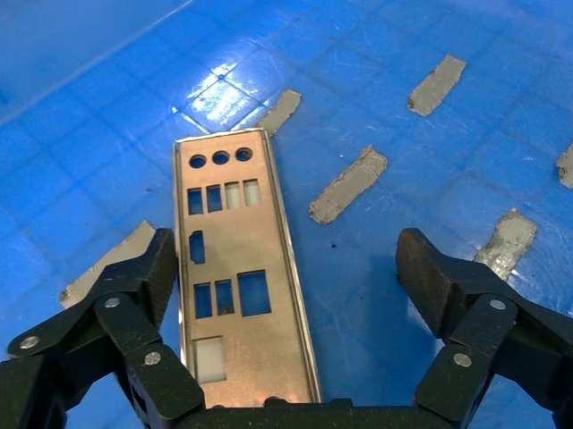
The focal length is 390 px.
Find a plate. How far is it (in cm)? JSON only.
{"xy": [239, 277], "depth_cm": 16.2}
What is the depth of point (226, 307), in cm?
15.7
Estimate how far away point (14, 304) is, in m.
0.167
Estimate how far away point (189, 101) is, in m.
0.213
